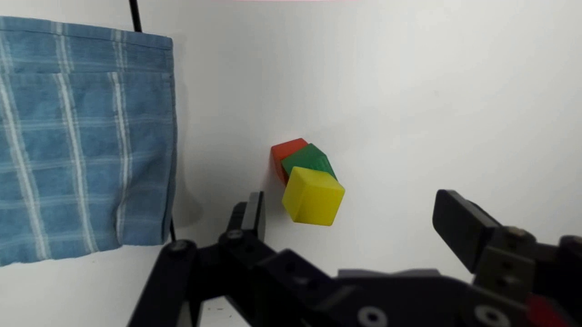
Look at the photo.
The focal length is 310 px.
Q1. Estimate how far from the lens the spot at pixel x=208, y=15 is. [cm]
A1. Around 37.6 cm

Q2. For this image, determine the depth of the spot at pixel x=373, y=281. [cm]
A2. Around 8.4 cm

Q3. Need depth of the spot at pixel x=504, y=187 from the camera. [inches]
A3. Around 25.2 in

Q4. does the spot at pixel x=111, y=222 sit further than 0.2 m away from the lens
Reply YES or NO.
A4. YES

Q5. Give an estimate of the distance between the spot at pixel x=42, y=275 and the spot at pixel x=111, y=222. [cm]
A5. Around 13.8 cm

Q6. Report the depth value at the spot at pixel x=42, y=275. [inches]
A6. Around 17.2 in

